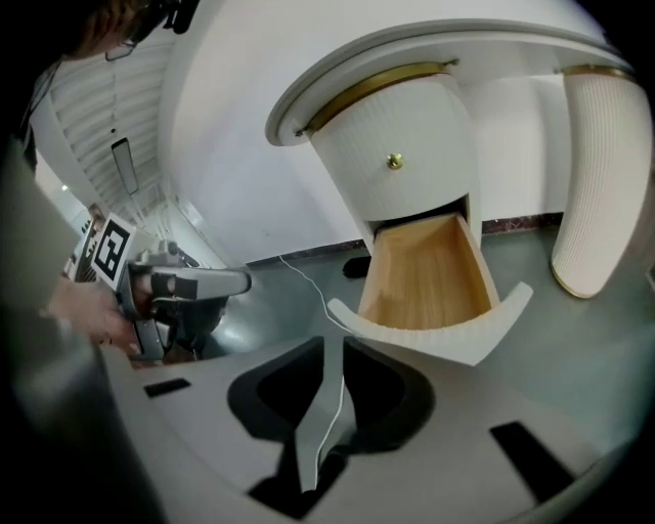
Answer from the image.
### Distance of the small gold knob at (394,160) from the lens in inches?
approx. 8.4 inches

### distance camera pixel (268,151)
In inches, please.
approx. 33.3 inches

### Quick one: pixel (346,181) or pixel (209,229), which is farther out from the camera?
pixel (209,229)

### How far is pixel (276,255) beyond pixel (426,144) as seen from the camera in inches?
approx. 61.0 inches

